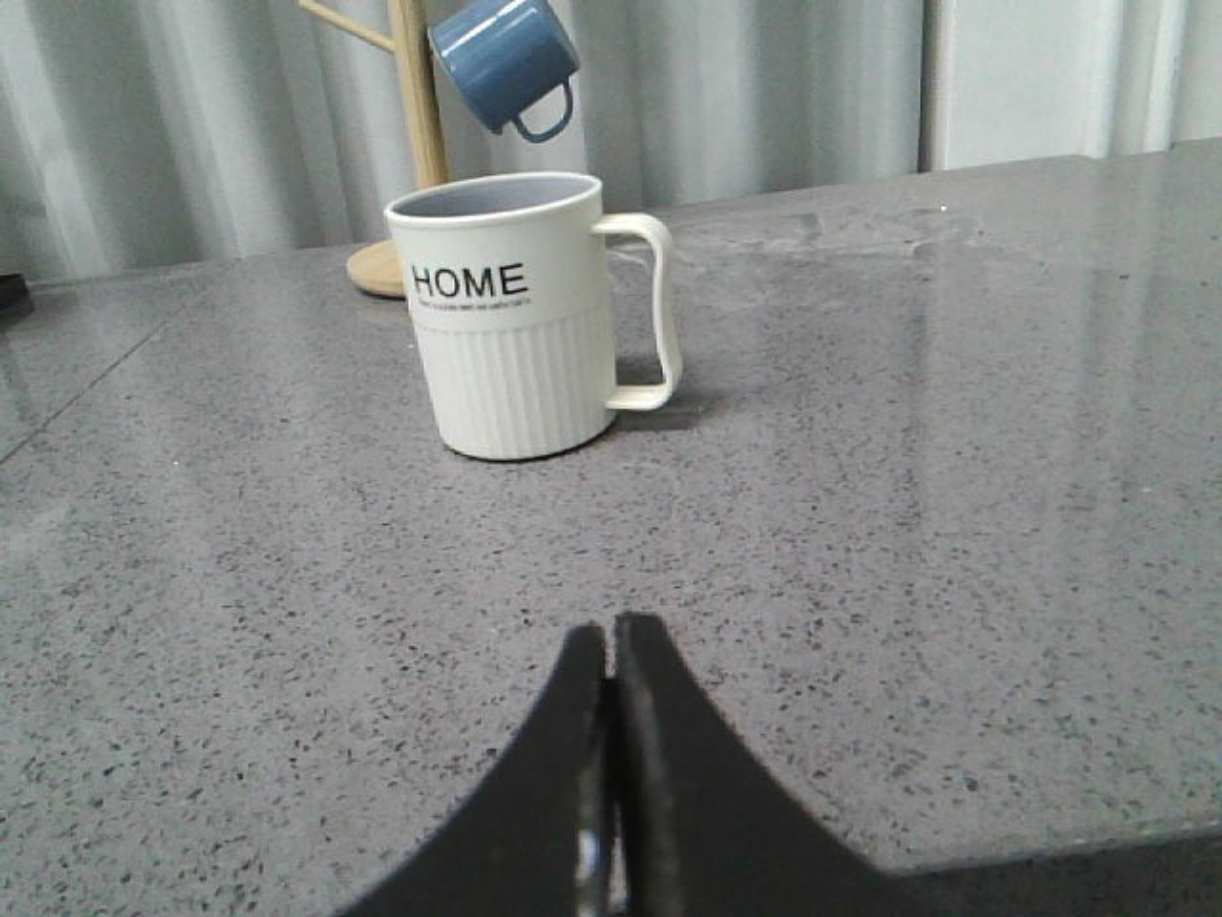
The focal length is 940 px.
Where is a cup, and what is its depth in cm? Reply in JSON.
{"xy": [512, 316], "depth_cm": 33.9}
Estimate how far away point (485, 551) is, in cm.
30.9
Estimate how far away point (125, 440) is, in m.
0.428
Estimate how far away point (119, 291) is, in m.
0.685
